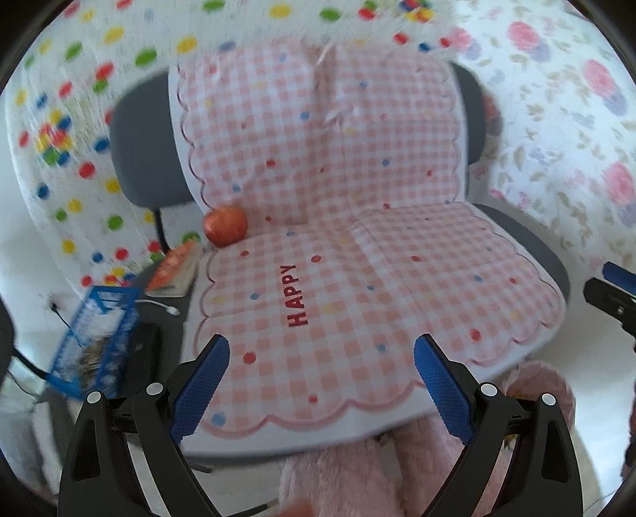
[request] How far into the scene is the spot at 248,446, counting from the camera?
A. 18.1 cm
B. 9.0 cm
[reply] A. 18.1 cm
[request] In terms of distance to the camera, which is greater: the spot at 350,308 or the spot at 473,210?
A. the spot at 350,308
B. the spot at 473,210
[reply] B. the spot at 473,210
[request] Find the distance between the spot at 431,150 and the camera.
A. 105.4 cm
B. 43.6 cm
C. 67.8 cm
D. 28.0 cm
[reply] B. 43.6 cm
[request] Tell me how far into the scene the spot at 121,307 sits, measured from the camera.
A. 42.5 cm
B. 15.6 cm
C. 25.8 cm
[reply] C. 25.8 cm
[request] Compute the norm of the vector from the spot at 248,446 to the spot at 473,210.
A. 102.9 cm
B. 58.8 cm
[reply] B. 58.8 cm
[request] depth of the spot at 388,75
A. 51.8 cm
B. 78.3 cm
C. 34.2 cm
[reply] C. 34.2 cm
